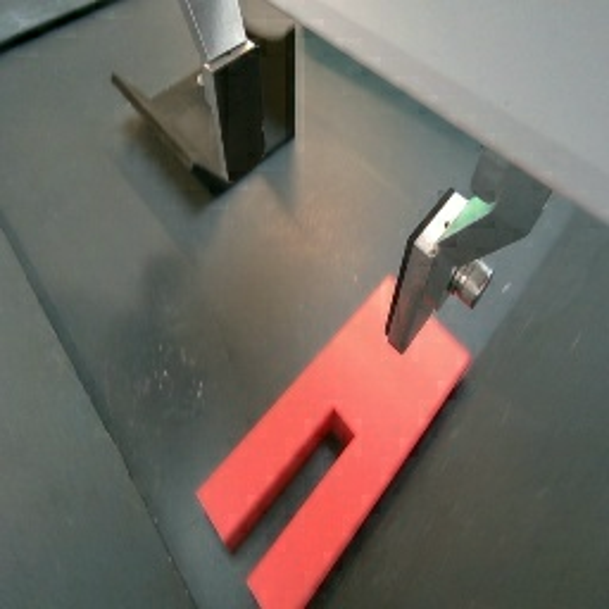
(1) Between point (x=248, y=446) and point (x=327, y=115), which is at greater depth?
Solution: Point (x=327, y=115).
(2) Looking at this photo, what's the depth of point (x=55, y=284)?
Solution: 26.5 cm.
(3) Need the farther of point (x=322, y=417) and point (x=84, y=110) from the camera.
Solution: Point (x=84, y=110).
(4) Let me know the depth of point (x=189, y=436).
Solution: 21.9 cm.
(5) From the camera, how far is point (x=246, y=407)?
Solution: 22.6 cm.
